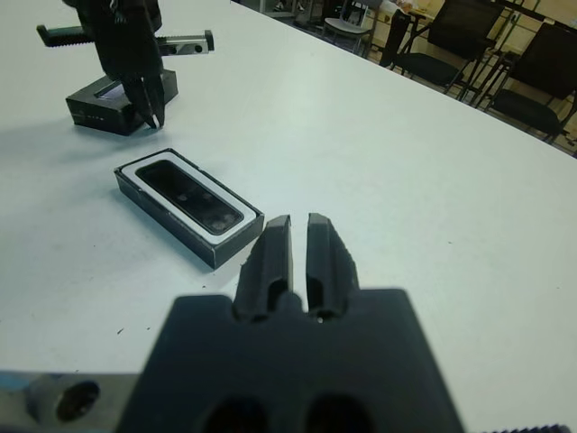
Q1. What's the depth of the surface at [69, 203] in this frame?
A1. That's 19.3 cm.

Q2. How much depth separates the surface at [147, 284] from the surface at [523, 226]?
A2. About 12.4 cm further away.

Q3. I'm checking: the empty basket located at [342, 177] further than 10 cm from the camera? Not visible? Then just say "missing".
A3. missing

Q4. How far away does the box located at [135, 181] sit from the point where this was shot? Not visible? Then just say "missing".
A4. Its depth is about 19.2 cm.

